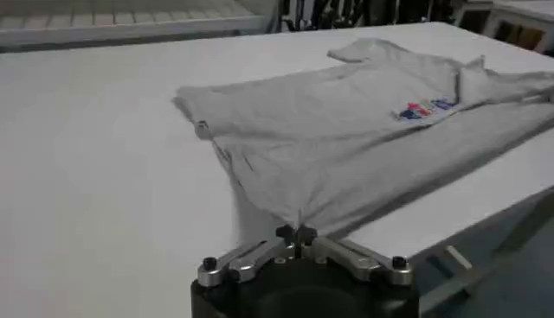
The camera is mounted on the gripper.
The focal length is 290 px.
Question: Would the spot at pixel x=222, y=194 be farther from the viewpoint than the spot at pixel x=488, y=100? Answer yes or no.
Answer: No.

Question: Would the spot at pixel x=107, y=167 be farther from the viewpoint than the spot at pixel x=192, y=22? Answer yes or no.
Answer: No.

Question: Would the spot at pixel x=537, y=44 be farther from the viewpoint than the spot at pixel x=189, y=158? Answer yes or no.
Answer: Yes.

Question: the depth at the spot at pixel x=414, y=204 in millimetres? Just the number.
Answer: 287

